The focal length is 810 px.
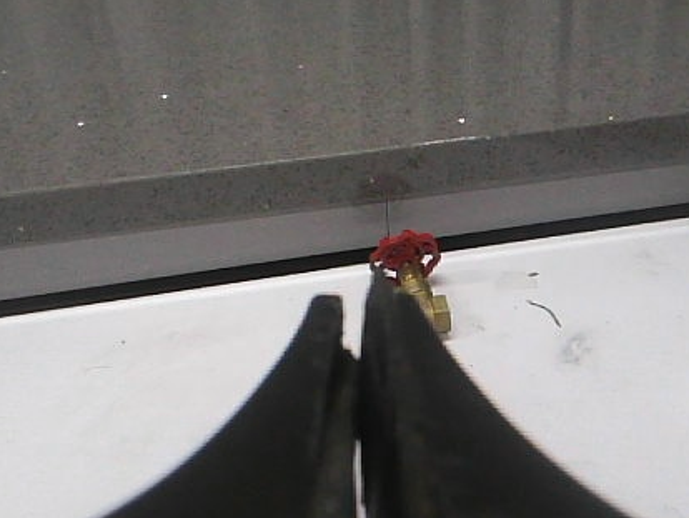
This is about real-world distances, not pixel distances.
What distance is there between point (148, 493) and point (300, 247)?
1.801 feet

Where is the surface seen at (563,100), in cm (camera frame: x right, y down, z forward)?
(17.3, -12.4, 63.0)

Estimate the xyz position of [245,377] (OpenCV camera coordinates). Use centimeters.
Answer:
(-6.2, 7.4, 53.0)

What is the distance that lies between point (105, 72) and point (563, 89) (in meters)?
0.420

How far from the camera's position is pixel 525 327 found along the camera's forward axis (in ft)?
1.805

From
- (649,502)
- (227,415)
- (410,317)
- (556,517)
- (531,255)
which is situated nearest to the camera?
(556,517)

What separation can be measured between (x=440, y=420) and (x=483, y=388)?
1.410 feet

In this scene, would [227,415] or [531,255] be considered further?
[531,255]

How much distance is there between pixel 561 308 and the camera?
56.4 cm

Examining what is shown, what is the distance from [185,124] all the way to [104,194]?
105 mm

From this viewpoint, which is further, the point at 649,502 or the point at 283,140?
the point at 283,140

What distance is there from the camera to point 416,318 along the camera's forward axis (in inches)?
4.42

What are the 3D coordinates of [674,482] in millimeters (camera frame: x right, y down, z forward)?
(172, 115, 438)

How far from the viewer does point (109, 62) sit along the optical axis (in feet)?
2.577

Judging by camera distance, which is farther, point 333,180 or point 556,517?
point 333,180

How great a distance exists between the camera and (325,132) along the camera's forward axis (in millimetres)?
611

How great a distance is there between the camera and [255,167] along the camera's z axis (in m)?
0.575

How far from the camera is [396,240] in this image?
1.862 ft

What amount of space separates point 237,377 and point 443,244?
199 millimetres

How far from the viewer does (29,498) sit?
464 mm

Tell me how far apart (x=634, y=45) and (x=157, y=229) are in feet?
1.494

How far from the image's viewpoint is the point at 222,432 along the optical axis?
0.085m

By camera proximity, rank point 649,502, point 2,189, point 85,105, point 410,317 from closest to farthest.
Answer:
point 410,317
point 649,502
point 2,189
point 85,105
